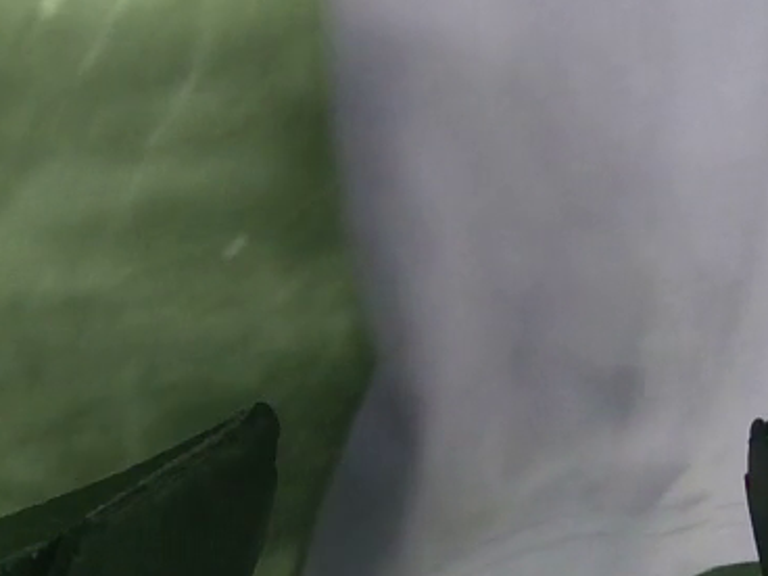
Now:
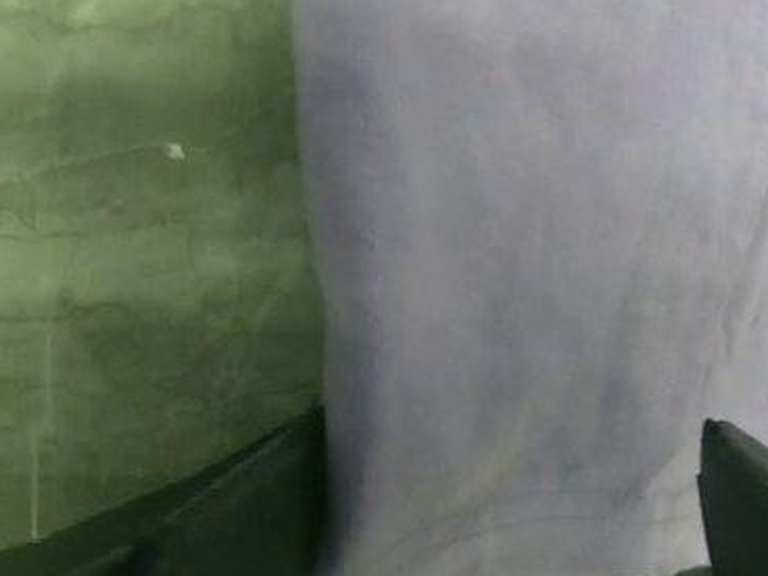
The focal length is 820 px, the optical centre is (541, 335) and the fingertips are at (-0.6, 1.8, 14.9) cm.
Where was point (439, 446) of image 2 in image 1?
[476, 474]
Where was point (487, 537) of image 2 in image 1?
[521, 556]
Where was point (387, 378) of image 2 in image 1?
[426, 413]
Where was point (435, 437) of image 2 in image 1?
[471, 465]
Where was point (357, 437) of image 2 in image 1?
[404, 471]
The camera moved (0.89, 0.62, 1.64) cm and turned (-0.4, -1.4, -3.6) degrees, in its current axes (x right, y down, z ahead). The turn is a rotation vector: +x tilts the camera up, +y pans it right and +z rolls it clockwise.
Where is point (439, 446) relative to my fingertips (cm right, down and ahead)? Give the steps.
Match in image 1: (476, 474)
Lens distortion: small
Corrected for the turn = (476, 474) rotated by (0.4, 1.4, 3.6) degrees = (488, 464)
Disparity in x = 488 - 439 = 49 px
Pixels from centre = 488 - 541 = -53 px
Depth = (focal length * move right - pixels from centre * move ahead) / disparity = (820 * 0.89 - (-53) * 1.64) / 49 = (729.8 - (-86.92)) / 49 = 816.72 / 49 = 16.7 cm
Right of the camera = (x - centre x) * depth / focal length = (439 - 541) * 16.7 / 820 = -2.1 cm
Down from the camera = (y - centre y) * depth / focal length = (446 - 335) * 16.7 / 820 = 2.3 cm
Offset = (right, down, depth) - fingertips = (-2.1, 2.3, 16.7) - (-0.6, 1.8, 14.9) = (-1.5, 0.5, 1.8) cm
Would the fingertips close on that exact spot? maybe
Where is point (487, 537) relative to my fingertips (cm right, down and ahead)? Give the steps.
Match in image 1: (521, 556)
Lens distortion: small
Corrected for the turn = (521, 556) rotated by (0.4, 1.4, 3.6) degrees = (527, 549)
Disparity in x = 527 - 487 = 40 px
Pixels from centre = 527 - 541 = -14 px
Depth = (focal length * move right - pixels from centre * move ahead) / disparity = (820 * 0.89 - (-14) * 1.64) / 40 = (729.8 - (-22.96)) / 40 = 752.76 / 40 = 18.8 cm
Right of the camera = (x - centre x) * depth / focal length = (487 - 541) * 18.8 / 820 = -1.2 cm
Down from the camera = (y - centre y) * depth / focal length = (537 - 335) * 18.8 / 820 = 4.6 cm
Offset = (right, down, depth) - fingertips = (-1.2, 4.6, 18.8) - (-0.6, 1.8, 14.9) = (-0.6, 2.8, 3.9) cm
Would the fingertips close on that exact spot? no
